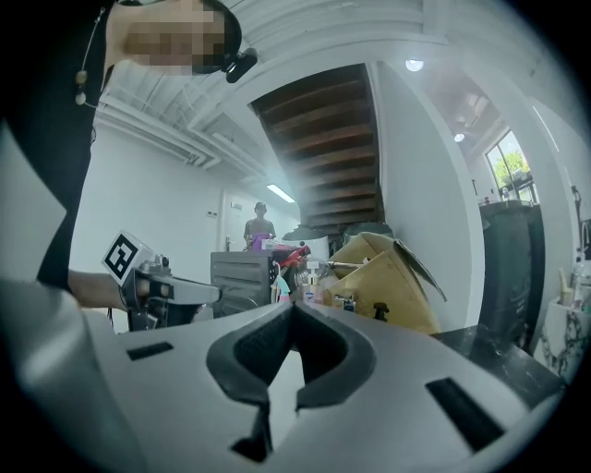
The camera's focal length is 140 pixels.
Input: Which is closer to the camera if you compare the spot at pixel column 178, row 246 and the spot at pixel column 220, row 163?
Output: the spot at pixel column 178, row 246
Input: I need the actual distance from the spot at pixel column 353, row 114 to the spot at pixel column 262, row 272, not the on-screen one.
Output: around 172 cm
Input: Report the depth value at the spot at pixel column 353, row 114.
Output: around 113 cm
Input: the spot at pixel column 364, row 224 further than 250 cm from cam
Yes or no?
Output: no
